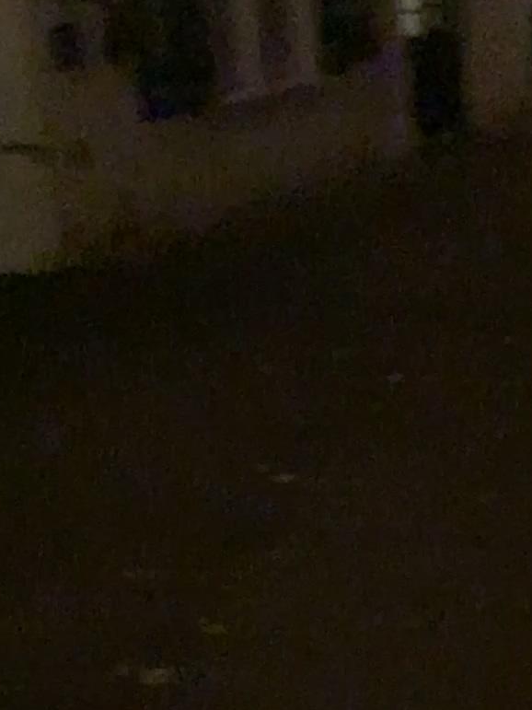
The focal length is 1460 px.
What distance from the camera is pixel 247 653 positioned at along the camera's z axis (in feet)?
13.3

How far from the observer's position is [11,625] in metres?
4.41

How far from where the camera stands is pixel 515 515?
4900mm

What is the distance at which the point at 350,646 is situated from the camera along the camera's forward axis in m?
4.01
